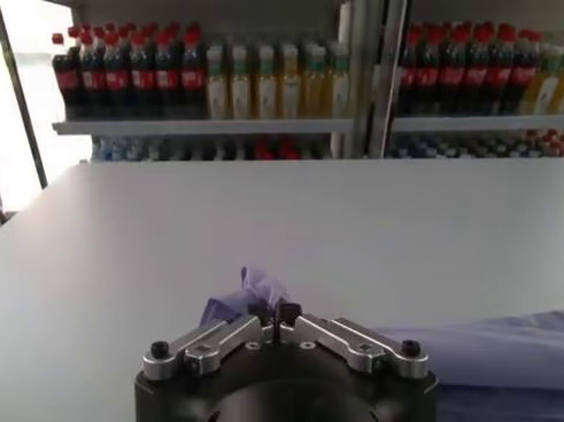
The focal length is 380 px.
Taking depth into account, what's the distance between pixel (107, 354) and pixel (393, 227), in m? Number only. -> 0.339
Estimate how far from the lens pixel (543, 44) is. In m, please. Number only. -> 1.210
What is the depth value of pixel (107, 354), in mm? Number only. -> 280
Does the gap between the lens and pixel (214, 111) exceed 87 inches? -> No.
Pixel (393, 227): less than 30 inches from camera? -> Yes.
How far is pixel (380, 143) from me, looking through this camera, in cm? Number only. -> 108.1
